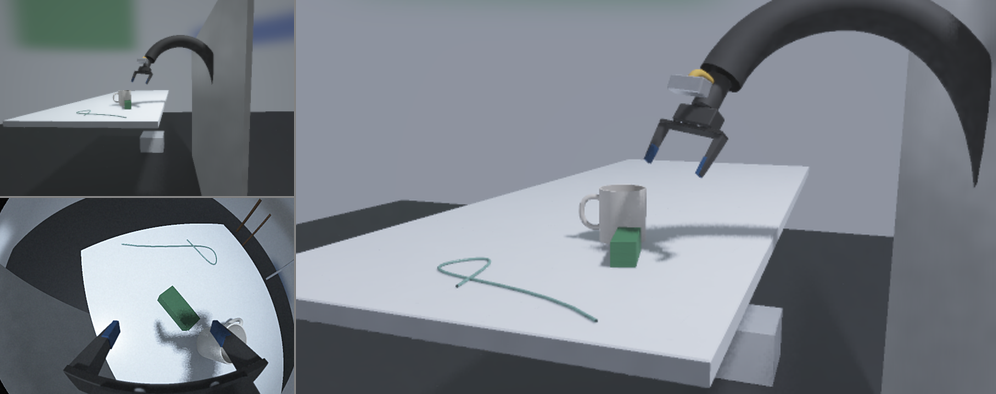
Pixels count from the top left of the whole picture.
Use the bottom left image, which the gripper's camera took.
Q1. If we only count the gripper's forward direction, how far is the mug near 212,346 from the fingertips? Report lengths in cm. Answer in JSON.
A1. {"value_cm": 5.0}

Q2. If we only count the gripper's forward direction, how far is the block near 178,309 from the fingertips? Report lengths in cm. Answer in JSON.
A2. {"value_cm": 11.3}

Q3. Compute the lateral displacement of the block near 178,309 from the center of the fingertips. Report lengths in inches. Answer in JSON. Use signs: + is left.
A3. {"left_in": -1.3}

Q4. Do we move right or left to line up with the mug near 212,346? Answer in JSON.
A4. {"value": "right"}

